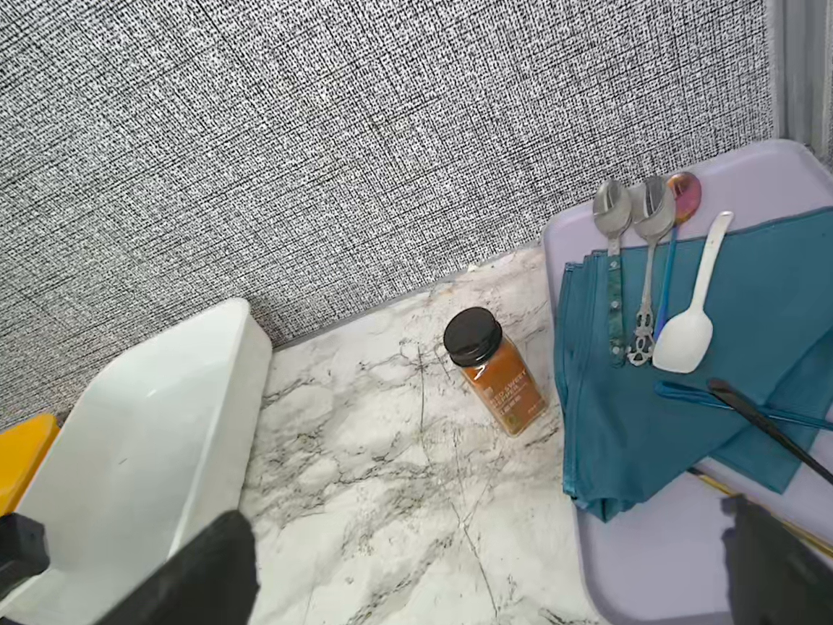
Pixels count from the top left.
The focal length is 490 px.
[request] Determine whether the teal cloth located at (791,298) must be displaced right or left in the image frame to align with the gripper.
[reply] Left.
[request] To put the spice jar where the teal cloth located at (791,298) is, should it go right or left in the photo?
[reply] Right.
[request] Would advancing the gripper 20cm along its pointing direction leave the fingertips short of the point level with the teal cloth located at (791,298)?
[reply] Yes.
